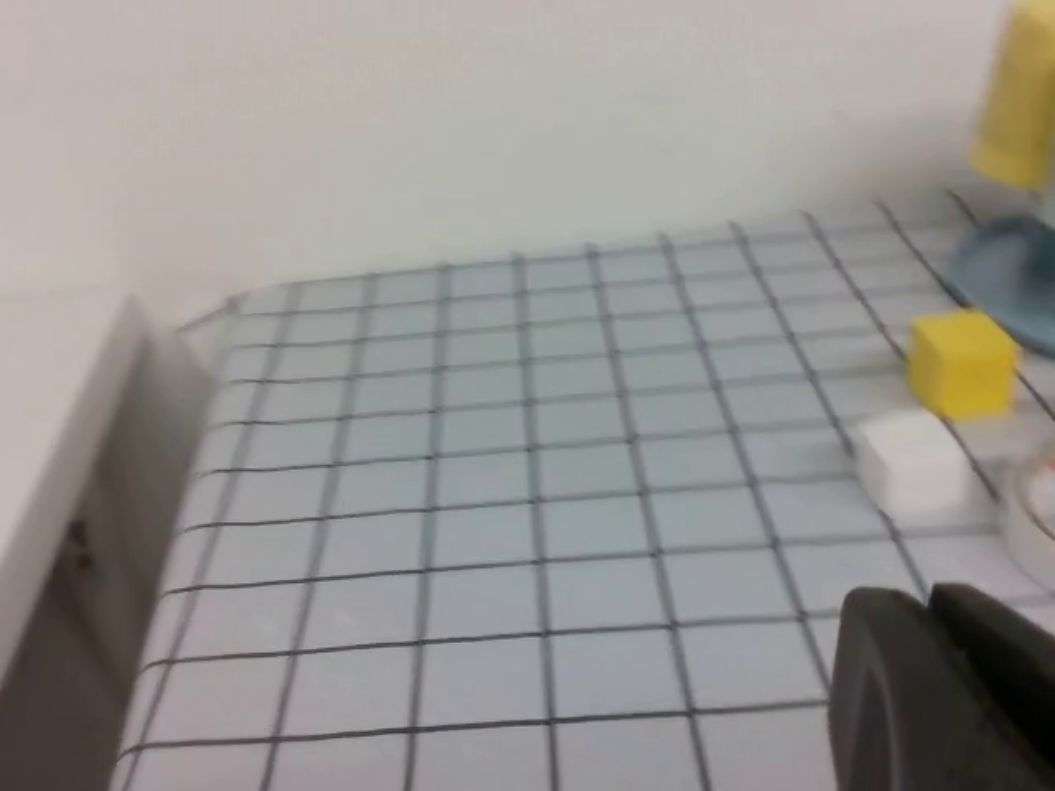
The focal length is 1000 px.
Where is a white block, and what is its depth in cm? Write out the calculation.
Position in the image: (914, 468)
Edge pixels: (857, 473), (962, 452)
Apparent size = sqrt((962 - 857)^2 + (473 - 452)^2) = 107 px
Physical size ≈ 4.3 cm
Depth = focal length * physical size / apparent size = 1000 * 4.3 / 107 = 40.2 cm
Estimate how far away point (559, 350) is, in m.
0.551
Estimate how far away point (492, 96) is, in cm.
60.3
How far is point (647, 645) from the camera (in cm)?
36.9
